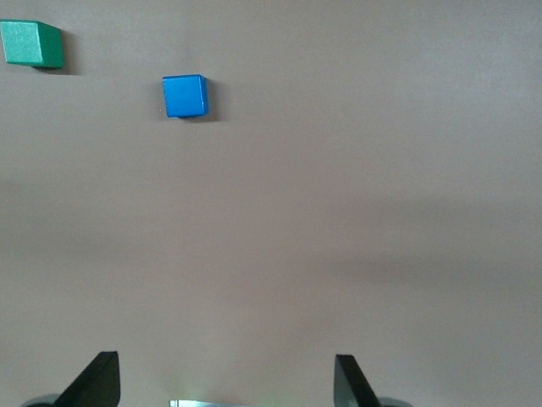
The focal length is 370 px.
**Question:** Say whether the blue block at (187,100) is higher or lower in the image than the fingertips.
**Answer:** higher

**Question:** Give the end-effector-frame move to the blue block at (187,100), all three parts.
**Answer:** 7.4cm left, 18.9cm up, 33.3cm forward

